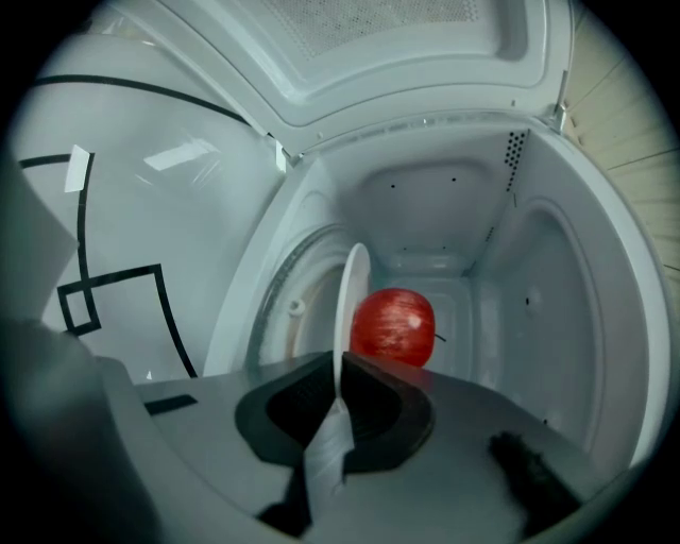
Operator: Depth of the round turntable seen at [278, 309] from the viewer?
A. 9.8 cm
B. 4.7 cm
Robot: A.
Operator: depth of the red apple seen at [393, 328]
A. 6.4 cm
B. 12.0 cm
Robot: B.
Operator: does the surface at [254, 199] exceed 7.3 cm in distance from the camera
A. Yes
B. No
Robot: A.
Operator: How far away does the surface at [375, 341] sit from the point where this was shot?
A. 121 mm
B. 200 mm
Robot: A.
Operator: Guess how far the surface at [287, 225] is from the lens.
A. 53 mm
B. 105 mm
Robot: B.
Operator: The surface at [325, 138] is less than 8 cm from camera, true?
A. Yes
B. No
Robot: B.
